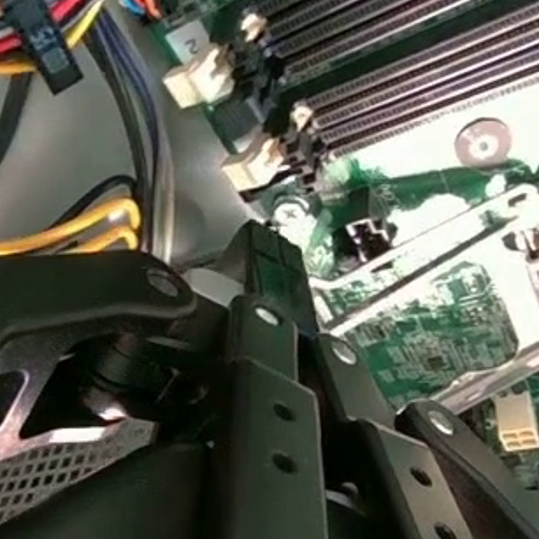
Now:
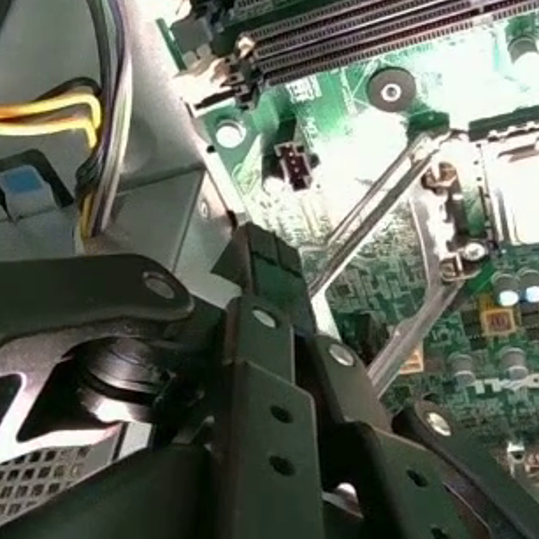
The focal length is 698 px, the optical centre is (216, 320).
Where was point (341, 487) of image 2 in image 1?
on the gripper
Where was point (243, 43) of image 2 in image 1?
[298, 112]
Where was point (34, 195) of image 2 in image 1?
hidden
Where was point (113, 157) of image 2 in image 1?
[158, 245]
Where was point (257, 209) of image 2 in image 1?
[326, 287]
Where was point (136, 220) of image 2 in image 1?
hidden
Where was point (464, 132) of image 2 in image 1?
out of view
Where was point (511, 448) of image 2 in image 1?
out of view
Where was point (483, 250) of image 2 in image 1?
out of view
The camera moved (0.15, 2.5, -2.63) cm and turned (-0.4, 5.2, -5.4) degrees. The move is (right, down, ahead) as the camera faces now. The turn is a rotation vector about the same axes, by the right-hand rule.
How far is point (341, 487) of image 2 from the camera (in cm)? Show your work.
In image 1: it moves with the camera, so can't triangulate
Depth: about 10.3 cm
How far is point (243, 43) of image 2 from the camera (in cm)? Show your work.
In image 1: (298, 112)
Lens distortion: small
Corrected for the turn = (298, 112) rotated by (0.4, -5.2, 5.4) degrees = (254, 114)
Shift in y = 114 - 43 = 71 px
Pixels from centre = 114 - 320 = -206 px
Depth = (focal length * move down - pixels from centre * move ahead) / shift = (698 * 2.5 - (-206) * (-2.63)) / 71 = (1745 - 541.78) / 71 = 1203.22 / 71 = 16.9 cm
